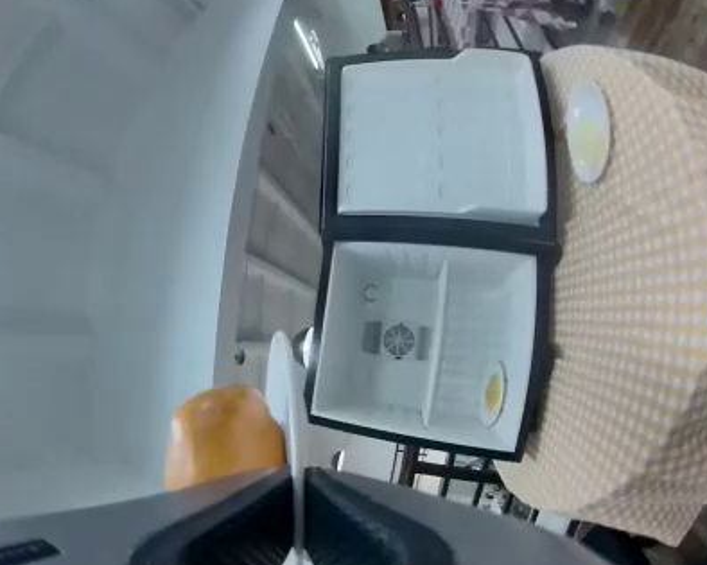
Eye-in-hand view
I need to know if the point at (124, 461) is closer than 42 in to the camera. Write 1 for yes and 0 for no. 0
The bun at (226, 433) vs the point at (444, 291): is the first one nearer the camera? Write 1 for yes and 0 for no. 1
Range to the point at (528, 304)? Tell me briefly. 20.1 in or so.
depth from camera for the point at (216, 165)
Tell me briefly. 68.9 in.
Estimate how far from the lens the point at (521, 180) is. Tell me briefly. Close to 18.2 in.
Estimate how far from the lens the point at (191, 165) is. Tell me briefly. About 71.6 in.
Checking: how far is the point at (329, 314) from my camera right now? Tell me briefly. It's about 22.3 in away.
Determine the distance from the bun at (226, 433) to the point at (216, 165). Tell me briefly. Estimated: 82.3 in.
